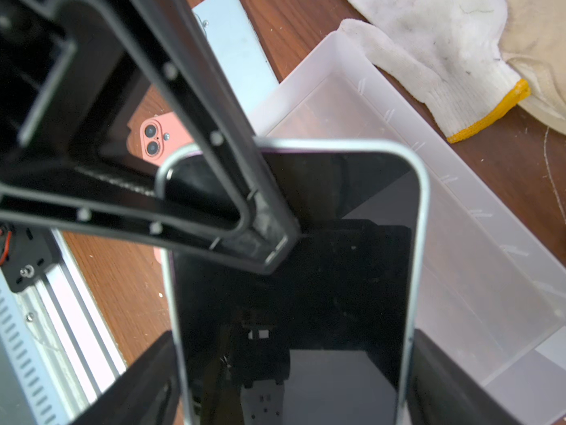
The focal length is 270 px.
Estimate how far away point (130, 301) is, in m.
0.29
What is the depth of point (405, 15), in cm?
25.5
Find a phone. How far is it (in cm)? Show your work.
Location: (294, 349)
Opposite edges: (166, 284), (417, 286)
Apparent size = √((417 - 166)² + (286 - 284)²) = 251 px
Physical size ≈ 7.6 cm
Depth = focal length · physical size / apparent size = 270 · 7.6 / 251 = 8.2 cm
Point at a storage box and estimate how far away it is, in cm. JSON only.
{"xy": [507, 312], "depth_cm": 22.9}
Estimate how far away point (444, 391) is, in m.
0.06
